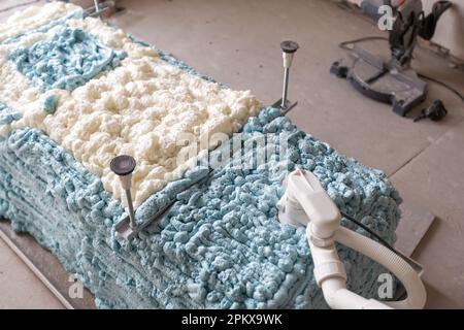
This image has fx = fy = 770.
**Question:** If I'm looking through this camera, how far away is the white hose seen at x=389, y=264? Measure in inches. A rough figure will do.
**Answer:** The camera is 45 in from the white hose seen at x=389, y=264.

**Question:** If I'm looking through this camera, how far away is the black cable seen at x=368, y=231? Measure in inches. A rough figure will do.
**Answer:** The camera is 49 in from the black cable seen at x=368, y=231.

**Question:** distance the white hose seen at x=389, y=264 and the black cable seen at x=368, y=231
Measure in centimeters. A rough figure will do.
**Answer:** About 11 cm apart.

